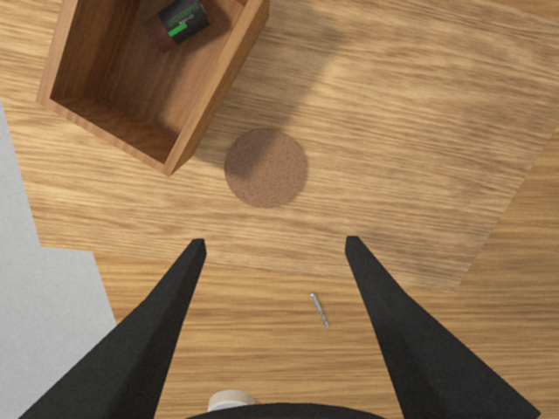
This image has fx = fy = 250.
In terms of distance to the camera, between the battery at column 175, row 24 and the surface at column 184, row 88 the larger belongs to the surface at column 184, row 88.
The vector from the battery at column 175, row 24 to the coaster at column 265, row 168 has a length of 15.0 cm.
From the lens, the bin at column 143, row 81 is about 24.6 cm away.
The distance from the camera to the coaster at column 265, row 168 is 28.7 cm.
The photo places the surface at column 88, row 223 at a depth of 31.2 cm.
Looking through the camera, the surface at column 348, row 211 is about 32.1 cm away.
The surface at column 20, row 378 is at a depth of 173.0 cm.
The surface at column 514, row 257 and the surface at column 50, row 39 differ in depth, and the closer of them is the surface at column 50, row 39.
